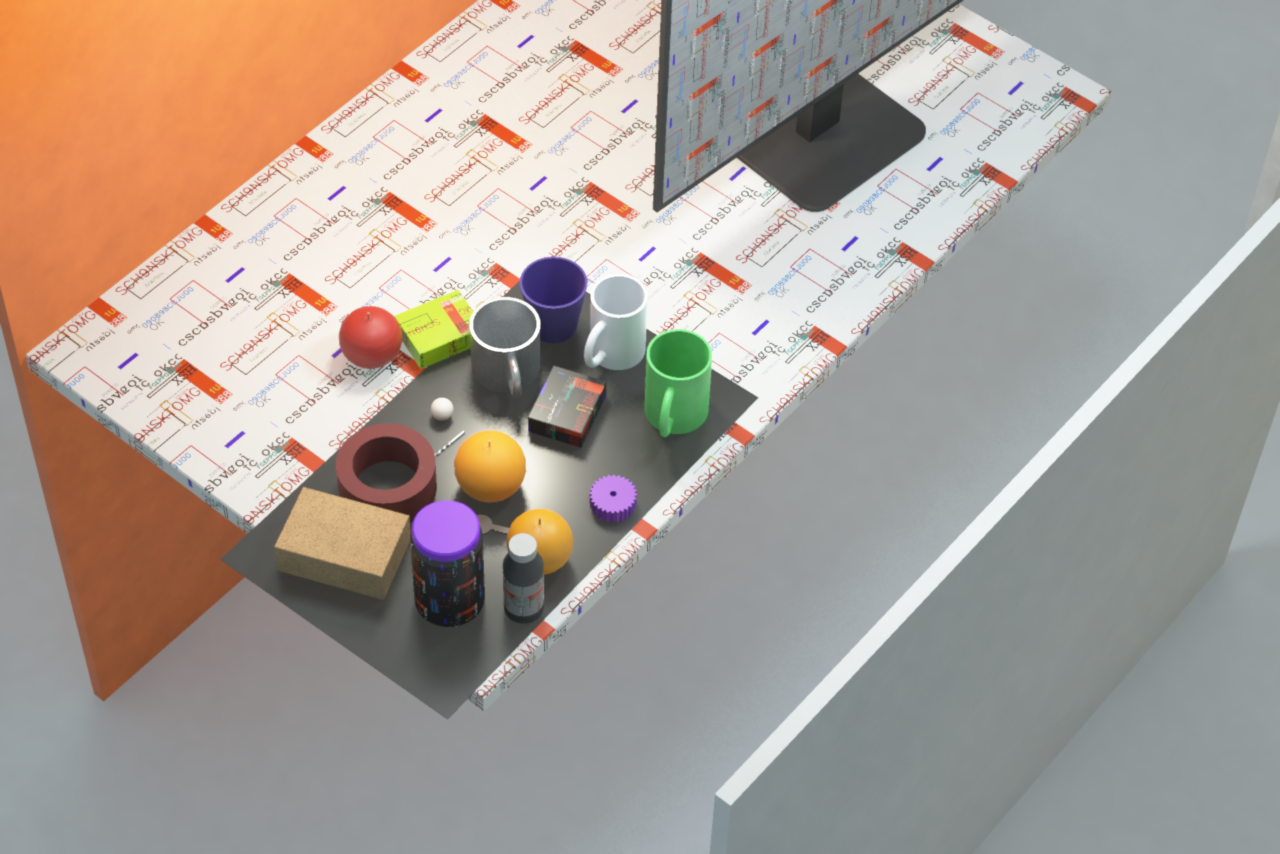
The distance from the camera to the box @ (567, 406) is 3.20 m.
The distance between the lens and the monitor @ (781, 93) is 3.34 m.
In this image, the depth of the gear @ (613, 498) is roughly 3.13 m.
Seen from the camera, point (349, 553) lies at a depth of 3.04 m.
